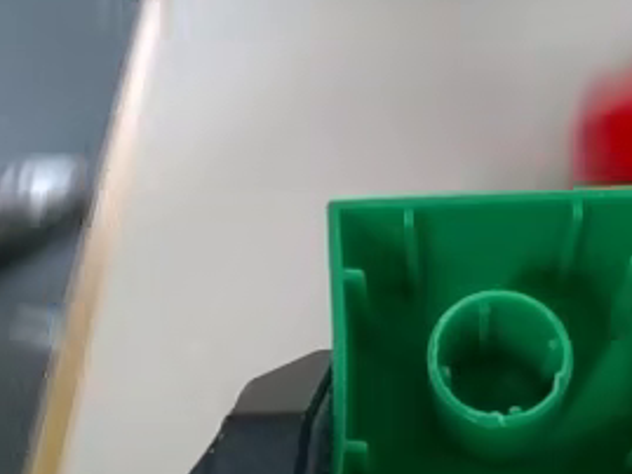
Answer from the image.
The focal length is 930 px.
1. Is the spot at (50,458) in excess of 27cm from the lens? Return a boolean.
False
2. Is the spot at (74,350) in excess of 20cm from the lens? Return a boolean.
False
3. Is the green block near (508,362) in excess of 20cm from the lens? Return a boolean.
False
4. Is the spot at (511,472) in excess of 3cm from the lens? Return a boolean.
True
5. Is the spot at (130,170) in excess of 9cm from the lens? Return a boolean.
True
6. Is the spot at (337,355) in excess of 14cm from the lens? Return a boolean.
False
